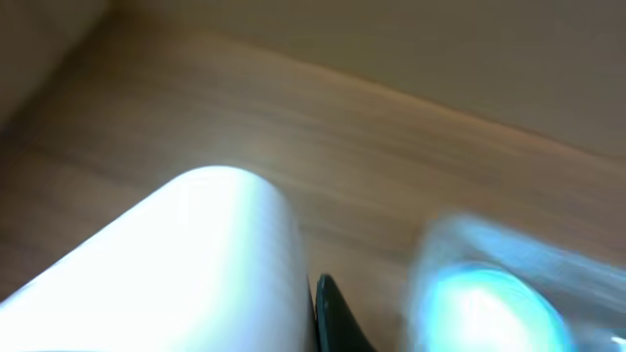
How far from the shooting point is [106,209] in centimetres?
39.8

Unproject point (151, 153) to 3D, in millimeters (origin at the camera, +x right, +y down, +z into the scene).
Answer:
(-222, -32, 429)

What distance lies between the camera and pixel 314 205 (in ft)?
1.32

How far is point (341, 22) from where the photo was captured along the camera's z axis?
0.40m

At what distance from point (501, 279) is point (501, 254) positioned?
0.03m

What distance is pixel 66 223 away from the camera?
39.0 centimetres

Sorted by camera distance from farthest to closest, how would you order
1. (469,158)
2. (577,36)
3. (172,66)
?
1. (172,66)
2. (469,158)
3. (577,36)

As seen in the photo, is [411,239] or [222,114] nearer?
[411,239]

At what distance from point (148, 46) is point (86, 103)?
127 mm

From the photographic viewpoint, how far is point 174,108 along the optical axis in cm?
45.5

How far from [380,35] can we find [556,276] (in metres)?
0.36

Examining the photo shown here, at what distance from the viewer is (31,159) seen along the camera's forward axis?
0.42m

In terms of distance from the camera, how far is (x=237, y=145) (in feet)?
1.43

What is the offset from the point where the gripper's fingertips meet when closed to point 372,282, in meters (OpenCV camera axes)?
(0.068, 0.089, 0.274)

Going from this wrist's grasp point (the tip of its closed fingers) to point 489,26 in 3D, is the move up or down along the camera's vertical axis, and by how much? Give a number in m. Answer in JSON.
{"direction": "up", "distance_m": 0.192}

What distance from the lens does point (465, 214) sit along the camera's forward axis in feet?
1.32

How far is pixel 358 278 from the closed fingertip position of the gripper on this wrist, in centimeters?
29.3

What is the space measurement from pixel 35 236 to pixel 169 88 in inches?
10.00

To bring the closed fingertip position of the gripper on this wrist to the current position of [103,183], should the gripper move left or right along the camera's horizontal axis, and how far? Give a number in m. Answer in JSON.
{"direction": "left", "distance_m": 0.275}

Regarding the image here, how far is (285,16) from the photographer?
0.42 meters

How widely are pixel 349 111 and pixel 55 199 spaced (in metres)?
0.41

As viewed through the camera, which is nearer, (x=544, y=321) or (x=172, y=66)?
(x=544, y=321)

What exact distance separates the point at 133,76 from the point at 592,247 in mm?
667

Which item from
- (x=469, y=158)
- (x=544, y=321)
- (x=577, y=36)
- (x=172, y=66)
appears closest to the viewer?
(x=577, y=36)

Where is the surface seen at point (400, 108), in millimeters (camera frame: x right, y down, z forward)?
(125, -100, 460)

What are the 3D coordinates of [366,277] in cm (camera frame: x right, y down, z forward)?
(6.0, 11.8, 37.1)

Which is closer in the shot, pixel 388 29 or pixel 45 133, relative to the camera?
pixel 388 29
